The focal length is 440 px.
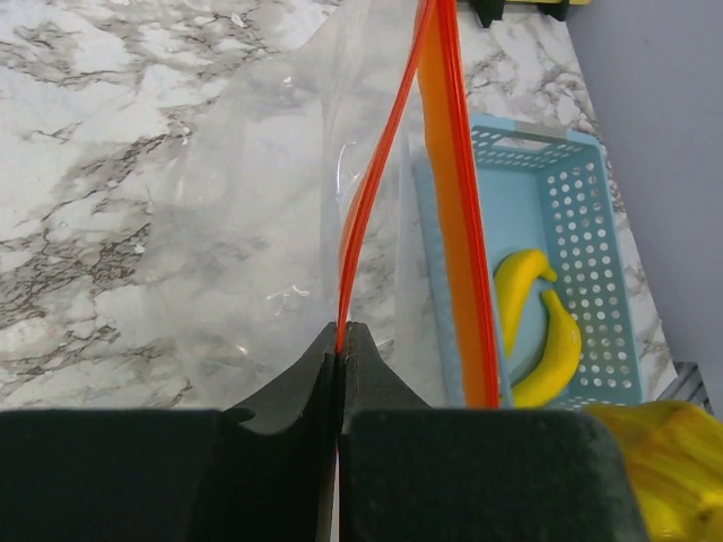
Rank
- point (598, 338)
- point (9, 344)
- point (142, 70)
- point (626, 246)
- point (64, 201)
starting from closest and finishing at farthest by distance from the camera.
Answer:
point (9, 344) → point (64, 201) → point (142, 70) → point (598, 338) → point (626, 246)

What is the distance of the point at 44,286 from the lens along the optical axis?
264 millimetres

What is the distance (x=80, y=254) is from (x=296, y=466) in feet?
0.940

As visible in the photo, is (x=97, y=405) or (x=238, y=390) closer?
(x=97, y=405)

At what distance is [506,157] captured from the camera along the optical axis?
470 millimetres

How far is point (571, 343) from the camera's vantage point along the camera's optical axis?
18.97 inches

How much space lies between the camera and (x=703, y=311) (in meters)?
0.659

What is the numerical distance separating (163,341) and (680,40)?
2.343 feet

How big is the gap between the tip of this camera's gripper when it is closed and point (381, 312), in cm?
24.7

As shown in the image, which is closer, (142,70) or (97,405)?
(97,405)

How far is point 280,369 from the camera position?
0.338 meters

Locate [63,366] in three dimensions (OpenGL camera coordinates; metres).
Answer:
(-0.182, -0.054, -0.264)

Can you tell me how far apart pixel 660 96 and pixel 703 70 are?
5.3 cm

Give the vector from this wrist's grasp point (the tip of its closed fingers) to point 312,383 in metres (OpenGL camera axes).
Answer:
(-0.004, -0.003, 0.058)

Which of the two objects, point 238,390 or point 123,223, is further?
point 238,390

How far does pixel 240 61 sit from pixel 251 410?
35.1 centimetres

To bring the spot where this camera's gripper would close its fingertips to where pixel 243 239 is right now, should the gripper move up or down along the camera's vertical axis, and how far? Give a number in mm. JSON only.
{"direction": "up", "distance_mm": 47}

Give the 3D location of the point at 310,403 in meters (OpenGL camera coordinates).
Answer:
(-0.010, -0.023, -0.080)

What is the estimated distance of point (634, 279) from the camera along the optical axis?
0.647 m

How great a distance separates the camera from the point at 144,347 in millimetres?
289

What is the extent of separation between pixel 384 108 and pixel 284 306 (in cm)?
20.1

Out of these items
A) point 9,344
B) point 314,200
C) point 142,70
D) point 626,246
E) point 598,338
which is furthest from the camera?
point 626,246

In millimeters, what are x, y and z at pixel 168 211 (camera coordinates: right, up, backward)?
(-138, 46, -309)

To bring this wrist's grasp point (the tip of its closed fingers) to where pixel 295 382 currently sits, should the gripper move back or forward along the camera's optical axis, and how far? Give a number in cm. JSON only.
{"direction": "back", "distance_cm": 5.7}

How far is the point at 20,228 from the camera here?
0.262 meters

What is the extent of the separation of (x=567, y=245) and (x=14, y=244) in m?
0.510

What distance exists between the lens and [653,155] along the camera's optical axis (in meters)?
0.639
